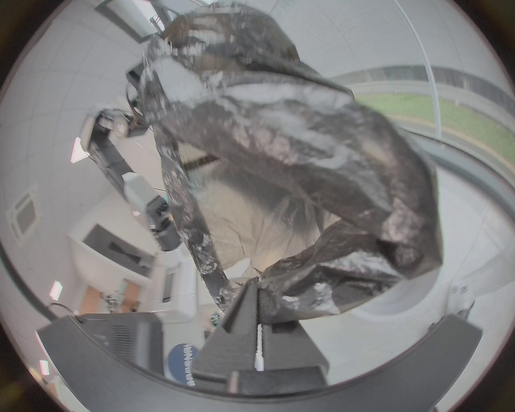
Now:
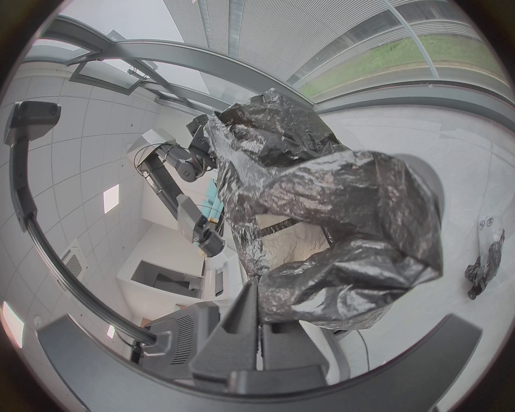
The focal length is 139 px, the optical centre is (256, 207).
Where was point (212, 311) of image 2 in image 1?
[154, 328]
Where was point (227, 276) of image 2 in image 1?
[179, 280]
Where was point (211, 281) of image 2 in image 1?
[159, 281]
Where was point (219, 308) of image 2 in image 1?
[163, 324]
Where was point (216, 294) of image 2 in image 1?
[163, 300]
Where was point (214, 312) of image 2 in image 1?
[156, 330]
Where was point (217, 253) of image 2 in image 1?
[173, 249]
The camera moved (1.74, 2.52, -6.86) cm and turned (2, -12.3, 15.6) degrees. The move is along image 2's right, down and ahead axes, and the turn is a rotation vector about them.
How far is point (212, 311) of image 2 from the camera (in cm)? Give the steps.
Match in image 1: (154, 328)
Lens distortion: too large to triangulate
Depth by eye ≈ 23.4 cm
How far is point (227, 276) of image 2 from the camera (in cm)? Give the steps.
Match in image 1: (179, 280)
Lens distortion: too large to triangulate
Depth by eye ≈ 39.3 cm
